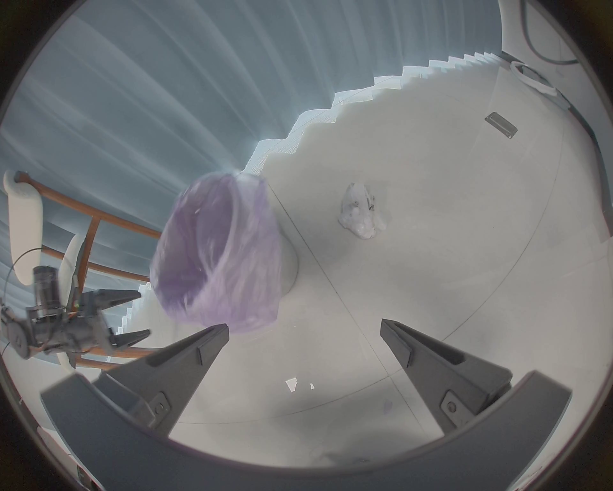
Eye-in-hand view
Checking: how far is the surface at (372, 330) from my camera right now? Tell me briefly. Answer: That's 291 mm.
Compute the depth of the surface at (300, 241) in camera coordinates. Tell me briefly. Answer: 412 mm, roughly.
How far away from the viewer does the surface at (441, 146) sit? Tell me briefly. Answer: Somewhere near 326 mm.
